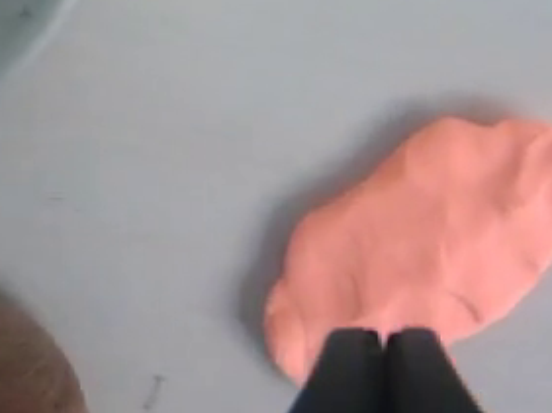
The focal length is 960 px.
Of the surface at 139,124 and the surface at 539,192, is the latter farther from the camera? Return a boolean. false
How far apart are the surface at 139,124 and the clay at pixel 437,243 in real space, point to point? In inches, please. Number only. 3.0
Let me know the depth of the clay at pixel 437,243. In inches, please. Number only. 8.2
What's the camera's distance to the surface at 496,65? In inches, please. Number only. 8.2
